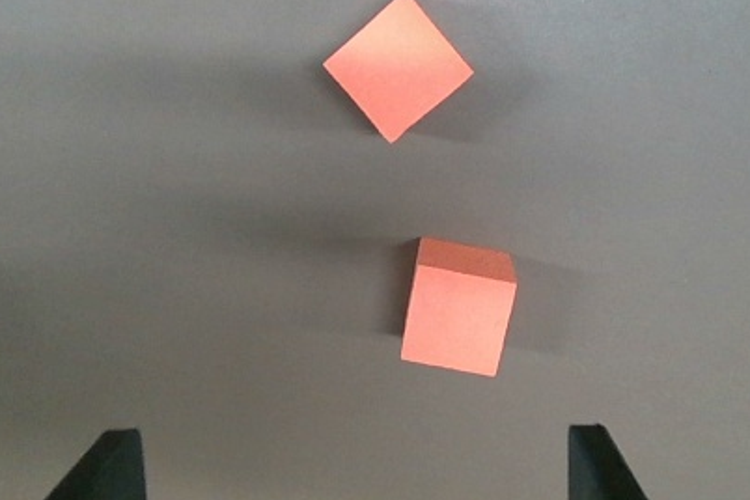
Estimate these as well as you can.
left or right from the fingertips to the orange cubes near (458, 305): right
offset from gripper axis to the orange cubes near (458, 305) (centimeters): 4 right, 5 down
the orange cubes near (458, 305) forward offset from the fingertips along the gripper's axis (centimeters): 26
